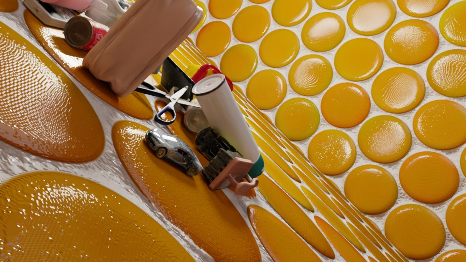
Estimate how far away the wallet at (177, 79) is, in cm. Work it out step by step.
Edge pixels: (161, 66), (193, 98)
Physical span across the line of sight ≈ 10.0 cm
Span in the image = sqrt((193 - 161)^2 + (98 - 66)^2) = 45 px
Focal length ≈ 440 px
Depth = focal length * physical span / span in the image = 440 * 10.0 / 45 = 97.8 cm
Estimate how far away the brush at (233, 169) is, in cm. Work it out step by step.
Edge pixels: (205, 178), (256, 178)
Physical span across the line of sight ≈ 8.6 cm
Span in the image = 256 - 205 = 51 px
Depth = focal length * physical span / span in the image = 440 * 8.6 / 51 = 74.2 cm
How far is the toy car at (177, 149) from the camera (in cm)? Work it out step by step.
Edge pixels: (145, 134), (202, 168)
Physical span across the line of sight ≈ 9.7 cm
Span in the image = sqrt((202 - 145)^2 + (168 - 134)^2) = 66 px
Depth = focal length * physical span / span in the image = 440 * 9.7 / 66 = 64.7 cm
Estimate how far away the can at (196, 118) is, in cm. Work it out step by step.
Edge pixels: (187, 106), (200, 131)
Physical span across the line of sight ≈ 5.8 cm
Span in the image = sqrt((200 - 187)^2 + (131 - 106)^2) = 28 px
Depth = focal length * physical span / span in the image = 440 * 5.8 / 28 = 91.1 cm
